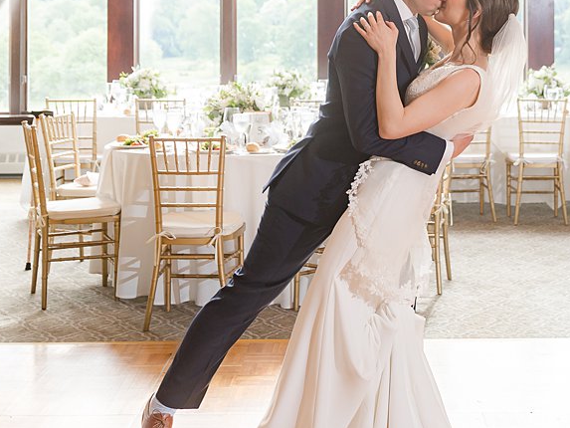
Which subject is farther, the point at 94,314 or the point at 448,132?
the point at 94,314

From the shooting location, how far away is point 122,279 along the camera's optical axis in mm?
6019

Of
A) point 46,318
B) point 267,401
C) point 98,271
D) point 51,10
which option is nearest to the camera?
point 267,401

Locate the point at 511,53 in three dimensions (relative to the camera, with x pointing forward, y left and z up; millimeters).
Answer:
(2906, -652, 460)

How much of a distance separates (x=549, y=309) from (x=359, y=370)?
2.80m

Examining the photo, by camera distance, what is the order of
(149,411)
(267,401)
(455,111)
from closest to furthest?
(455,111)
(149,411)
(267,401)

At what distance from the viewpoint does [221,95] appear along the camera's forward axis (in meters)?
6.41

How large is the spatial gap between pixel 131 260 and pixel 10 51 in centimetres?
595

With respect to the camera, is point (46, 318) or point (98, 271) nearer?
point (46, 318)

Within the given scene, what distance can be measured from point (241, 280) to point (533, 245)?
449cm

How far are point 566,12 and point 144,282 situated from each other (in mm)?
6445

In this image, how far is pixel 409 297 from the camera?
313 cm

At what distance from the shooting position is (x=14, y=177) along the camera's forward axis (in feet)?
36.7

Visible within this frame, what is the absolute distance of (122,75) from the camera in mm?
9849

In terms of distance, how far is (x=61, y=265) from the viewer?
6.99 metres

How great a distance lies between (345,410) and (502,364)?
167 centimetres

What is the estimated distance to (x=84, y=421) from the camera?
404cm

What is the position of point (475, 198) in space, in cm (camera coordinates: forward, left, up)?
(944, -175, 14)

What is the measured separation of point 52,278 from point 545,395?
3.48 metres

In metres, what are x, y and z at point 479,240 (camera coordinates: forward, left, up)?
(7.60, -1.44, -0.20)

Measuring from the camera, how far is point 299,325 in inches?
123

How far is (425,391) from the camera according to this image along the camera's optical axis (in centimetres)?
315

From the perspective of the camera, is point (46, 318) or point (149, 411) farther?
point (46, 318)
